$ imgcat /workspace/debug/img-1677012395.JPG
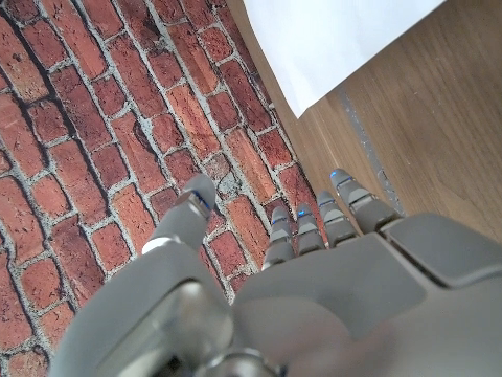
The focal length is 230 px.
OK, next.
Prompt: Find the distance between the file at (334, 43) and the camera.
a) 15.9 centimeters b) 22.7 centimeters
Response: a

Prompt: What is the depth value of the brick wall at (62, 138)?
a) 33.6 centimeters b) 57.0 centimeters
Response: b

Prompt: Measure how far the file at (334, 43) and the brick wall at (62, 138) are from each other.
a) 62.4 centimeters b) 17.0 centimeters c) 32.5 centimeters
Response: a

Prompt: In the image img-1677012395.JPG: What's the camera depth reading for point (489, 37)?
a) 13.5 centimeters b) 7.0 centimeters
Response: a

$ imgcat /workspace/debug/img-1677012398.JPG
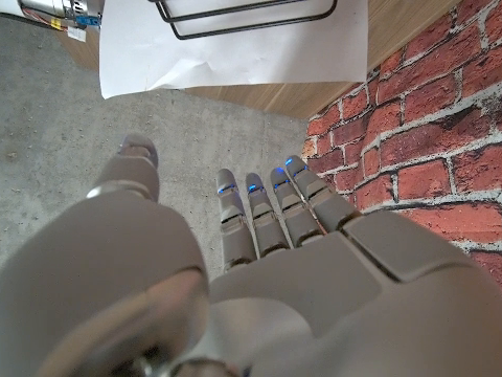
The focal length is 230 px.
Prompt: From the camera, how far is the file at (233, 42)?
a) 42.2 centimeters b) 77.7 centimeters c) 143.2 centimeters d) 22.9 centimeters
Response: d

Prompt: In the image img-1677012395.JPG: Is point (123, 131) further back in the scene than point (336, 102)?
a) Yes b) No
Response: a

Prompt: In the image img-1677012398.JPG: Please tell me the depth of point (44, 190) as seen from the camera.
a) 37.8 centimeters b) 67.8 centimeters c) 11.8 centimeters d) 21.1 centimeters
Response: b

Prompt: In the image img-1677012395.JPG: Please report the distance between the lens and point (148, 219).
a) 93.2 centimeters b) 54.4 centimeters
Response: b

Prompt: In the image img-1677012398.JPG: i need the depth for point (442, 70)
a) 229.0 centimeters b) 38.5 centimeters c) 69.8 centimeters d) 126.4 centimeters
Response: b

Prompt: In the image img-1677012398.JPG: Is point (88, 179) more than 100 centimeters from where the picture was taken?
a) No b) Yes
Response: a

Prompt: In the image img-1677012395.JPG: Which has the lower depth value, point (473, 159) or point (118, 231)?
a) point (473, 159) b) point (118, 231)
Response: a

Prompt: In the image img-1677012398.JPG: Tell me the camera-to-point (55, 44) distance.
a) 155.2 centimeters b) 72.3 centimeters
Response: b

